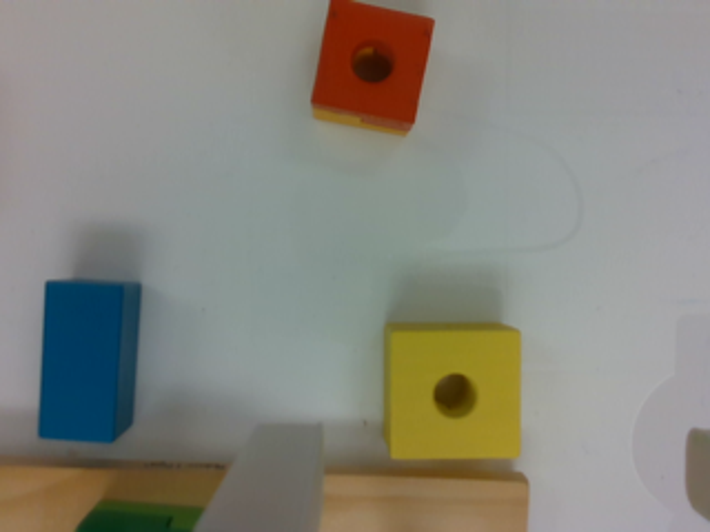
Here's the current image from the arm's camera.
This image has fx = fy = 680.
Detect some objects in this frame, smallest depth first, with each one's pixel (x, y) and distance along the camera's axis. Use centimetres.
1. blue block: [89, 344]; 25.8 cm
2. wooden board: [32, 497]; 26.9 cm
3. red block: [373, 60]; 27.1 cm
4. yellow block: [327, 116]; 27.7 cm
5. yellow block: [451, 391]; 28.1 cm

